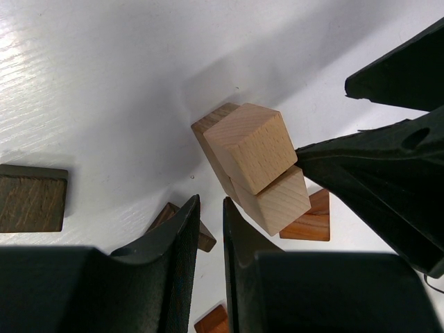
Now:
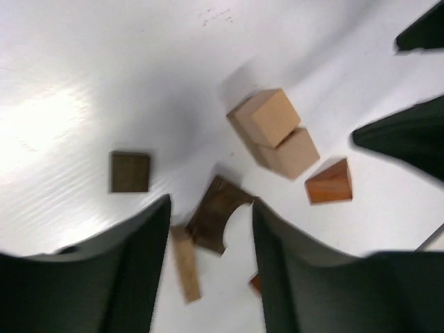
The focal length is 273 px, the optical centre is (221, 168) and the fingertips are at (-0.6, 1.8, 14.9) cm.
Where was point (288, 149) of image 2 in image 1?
[274, 197]
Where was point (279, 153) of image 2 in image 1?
[261, 201]
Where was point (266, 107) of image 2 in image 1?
[253, 137]
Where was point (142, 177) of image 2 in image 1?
[52, 208]
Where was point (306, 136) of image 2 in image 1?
[301, 178]
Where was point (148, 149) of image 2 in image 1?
[70, 164]
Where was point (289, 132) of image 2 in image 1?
[279, 174]
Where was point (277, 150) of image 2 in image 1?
[258, 196]
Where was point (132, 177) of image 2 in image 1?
[33, 209]
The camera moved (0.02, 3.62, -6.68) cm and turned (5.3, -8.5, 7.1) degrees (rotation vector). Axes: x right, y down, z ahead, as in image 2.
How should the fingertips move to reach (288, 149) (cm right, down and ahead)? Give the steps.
Same point in image 1: (274, 197)
Lens distortion: small
With the camera's turn undone = (274, 197) rotated by (-5.3, 8.5, -7.1) degrees = (324, 215)
Shift in y = 215 - 149 = 66 px
Pixels from centre = 215 - 168 = 47 px
Depth = (focal length * move down - pixels from centre * move ahead) / shift = (273 * 3.62 - 47 * (-6.68)) / 66 = (988.26 - (-313.96)) / 66 = 1302.22 / 66 = 19.7 cm
Right of the camera = (x - centre x) * depth / focal length = (288 - 221) * 19.7 / 273 = 4.8 cm
Down from the camera = (y - centre y) * depth / focal length = (149 - 168) * 19.7 / 273 = -1.4 cm
Offset = (right, down, depth) - fingertips = (4.8, -1.4, 19.7) - (-0.6, 1.8, 14.9) = (5.4, -3.2, 4.8) cm
Between the fingers? no
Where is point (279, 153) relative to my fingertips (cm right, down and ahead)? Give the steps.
Same point in image 1: (261, 201)
Lens distortion: small
With the camera's turn undone = (261, 201) rotated by (-5.3, 8.5, -7.1) degrees = (310, 221)
Shift in y = 221 - 153 = 68 px
Pixels from centre = 221 - 168 = 53 px
Depth = (focal length * move down - pixels from centre * move ahead) / shift = (273 * 3.62 - 53 * (-6.68)) / 68 = (988.26 - (-354.04)) / 68 = 1342.3 / 68 = 19.7 cm
Right of the camera = (x - centre x) * depth / focal length = (279 - 221) * 19.7 / 273 = 4.2 cm
Down from the camera = (y - centre y) * depth / focal length = (153 - 168) * 19.7 / 273 = -1.1 cm
Offset = (right, down, depth) - fingertips = (4.2, -1.1, 19.7) - (-0.6, 1.8, 14.9) = (4.8, -2.9, 4.8) cm
Between the fingers? no
